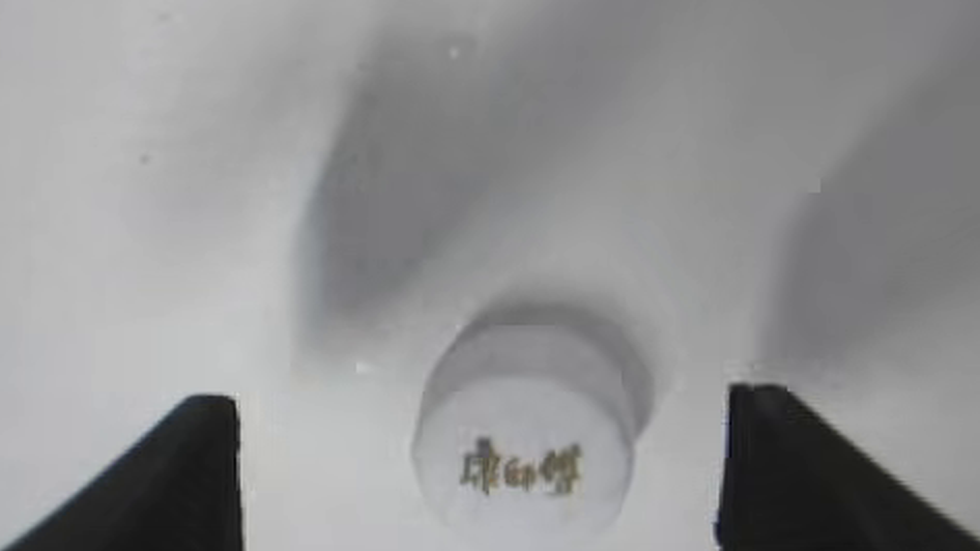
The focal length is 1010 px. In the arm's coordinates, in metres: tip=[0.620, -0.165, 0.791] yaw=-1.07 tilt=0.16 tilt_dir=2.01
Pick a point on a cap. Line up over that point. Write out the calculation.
Cap: at (525, 450)
Going straight down, the gripper lands at: (492, 430)
Offset right in the image ≈ 0.004 m
Offset up in the image ≈ -0.002 m
Image right, in the arm's axes = (cos(yaw), sin(yaw)) = (cos(-1.07), sin(-1.07)) = (0.480, -0.877)
Image up, in the arm's axes = (-sin(yaw), cos(yaw)) = (0.877, 0.480)
Move = offset right × image right + offset up × image up = 0.004 × (0.480, -0.877) + (-0.002) × (0.877, 0.480) = (0.000, -0.004) m
New position = tip + move = (0.620, -0.165) + (0.000, -0.004) = (0.620, -0.169) m
Length of the move = √(0.000² + (-0.004)²) = 0.004 m
Lined up before moving (within 0.02 m)? 0.004 < 0.02, so yes
